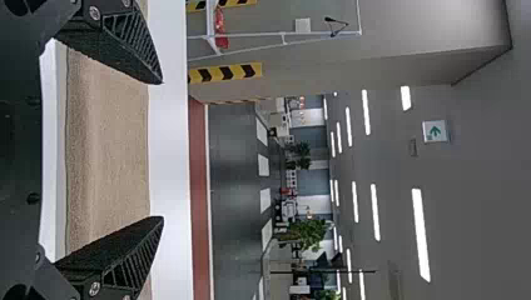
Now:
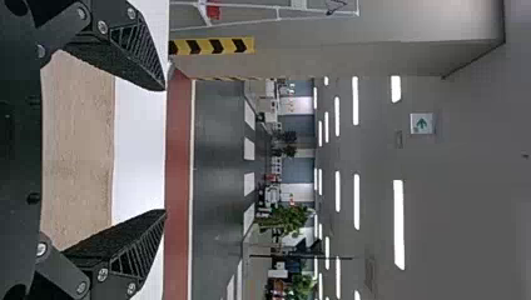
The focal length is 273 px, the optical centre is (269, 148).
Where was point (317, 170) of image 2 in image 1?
[333, 181]
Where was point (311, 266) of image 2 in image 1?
[333, 281]
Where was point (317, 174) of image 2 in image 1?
[333, 185]
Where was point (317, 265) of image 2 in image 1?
[340, 279]
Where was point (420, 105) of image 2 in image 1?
[432, 112]
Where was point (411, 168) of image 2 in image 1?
[428, 175]
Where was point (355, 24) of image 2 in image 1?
[358, 42]
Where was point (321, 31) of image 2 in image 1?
[326, 51]
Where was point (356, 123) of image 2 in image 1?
[368, 132]
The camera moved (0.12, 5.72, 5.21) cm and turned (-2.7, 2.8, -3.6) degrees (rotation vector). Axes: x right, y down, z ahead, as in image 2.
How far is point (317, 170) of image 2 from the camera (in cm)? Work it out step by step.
Same point in image 1: (333, 181)
Lens distortion: small
Corrected for the turn = (333, 181) rotated by (2.7, -2.8, 3.6) degrees = (317, 171)
Disparity in y = 171 - 170 = 1 px, too small to triangulate
Depth by eye: about 1116.9 cm
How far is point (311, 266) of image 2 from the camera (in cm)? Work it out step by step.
Same point in image 1: (333, 281)
Lens distortion: small
Corrected for the turn = (333, 281) rotated by (2.7, -2.8, 3.6) degrees = (310, 267)
Disparity in x = 310 - 311 = -1 px, too small to triangulate
Depth by eye: about 1251.8 cm
